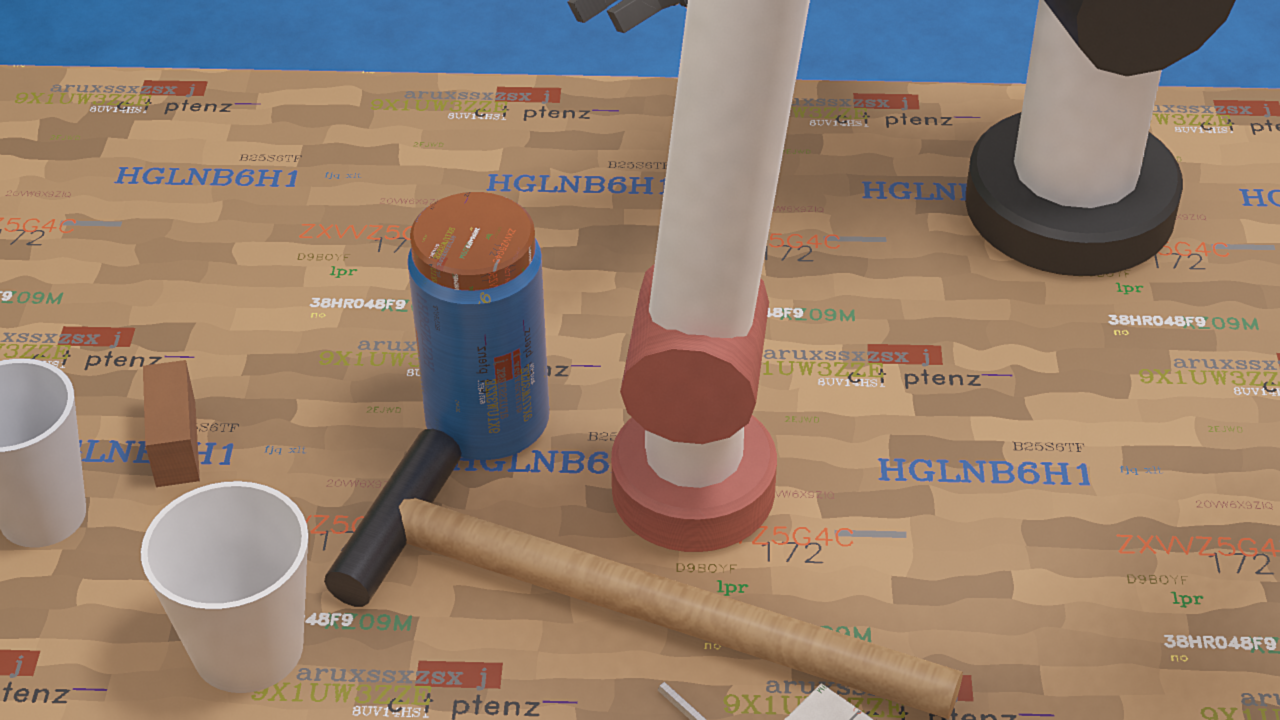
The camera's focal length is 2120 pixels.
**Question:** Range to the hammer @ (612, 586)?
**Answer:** 1096 millimeters

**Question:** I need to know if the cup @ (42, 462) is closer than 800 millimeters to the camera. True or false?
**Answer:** False

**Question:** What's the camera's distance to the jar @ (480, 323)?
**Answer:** 1107 millimeters

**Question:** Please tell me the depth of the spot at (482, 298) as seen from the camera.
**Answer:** 1097 millimeters

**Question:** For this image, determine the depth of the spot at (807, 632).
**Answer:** 1071 millimeters

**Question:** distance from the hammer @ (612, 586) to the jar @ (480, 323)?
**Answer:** 153 millimeters

